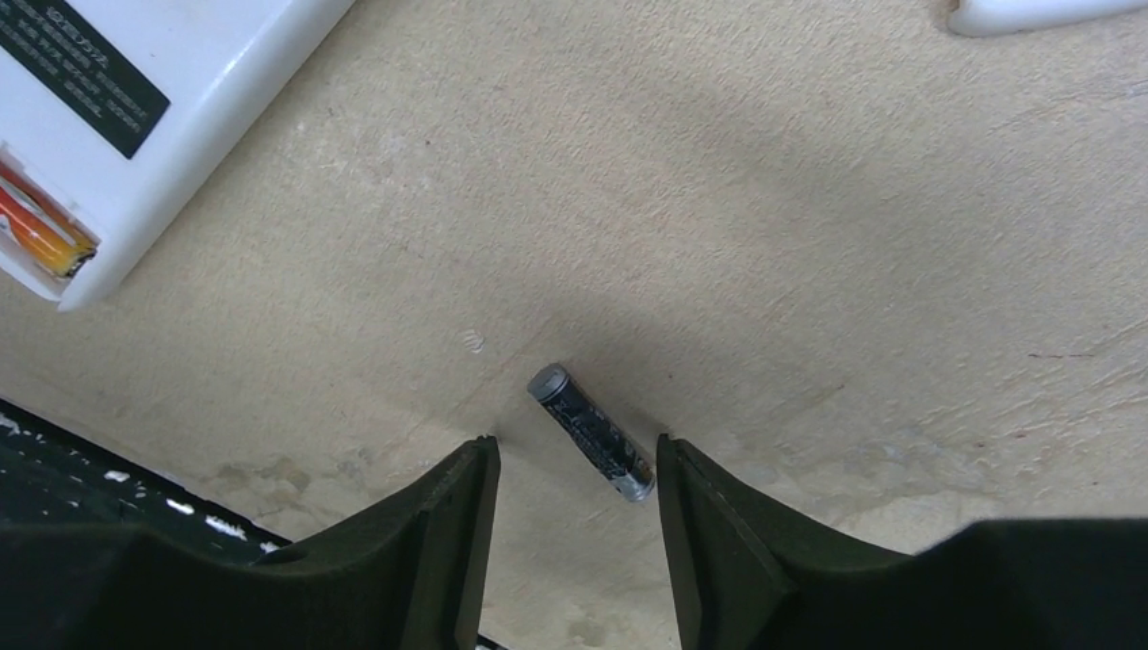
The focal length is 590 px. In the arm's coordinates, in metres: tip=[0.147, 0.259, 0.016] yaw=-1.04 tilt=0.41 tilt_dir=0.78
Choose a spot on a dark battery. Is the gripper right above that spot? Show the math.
Dark battery: at (600, 439)
Spot straight below the gripper: (577, 437)
Error right in the image ≈ 0.006 m
Error up in the image ≈ 0.000 m
Image right, in the arm's axes = (cos(yaw), sin(yaw)) = (cos(-1.04), sin(-1.04)) = (0.506, -0.862)
Image up, in the arm's axes = (-sin(yaw), cos(yaw)) = (0.862, 0.506)
Move = error right · image right + error up · image up = 0.006 · (0.506, -0.862) + 0.000 · (0.862, 0.506) = (0.003, -0.005) m
New position = tip + move = (0.147, 0.259) + (0.003, -0.005) = (0.150, 0.254) m
Distance to move = √(0.003² + (-0.005)²) = 0.006 m
Lined up (within 0.02 m)? 0.006 < 0.02, so yes
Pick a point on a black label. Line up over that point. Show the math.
Black label: at (49, 37)
Spot straight below the gripper: (577, 437)
Error right in the image ≈ -0.095 m
Error up in the image ≈ 0.091 m
Image right, in the arm's axes = (cos(yaw), sin(yaw)) = (cos(-1.04), sin(-1.04)) = (0.506, -0.862)
Image up, in the arm's axes = (-sin(yaw), cos(yaw)) = (0.862, 0.506)
Move = error right · image right + error up · image up = -0.095 · (0.506, -0.862) + 0.091 · (0.862, 0.506) = (0.030, 0.128) m
New position = tip + move = (0.147, 0.259) + (0.030, 0.128) = (0.177, 0.387) m
Distance to move = √(0.030² + 0.128²) = 0.131 m
Lined up before the move (within 0.02 m)? 0.131 ≥ 0.02, so no
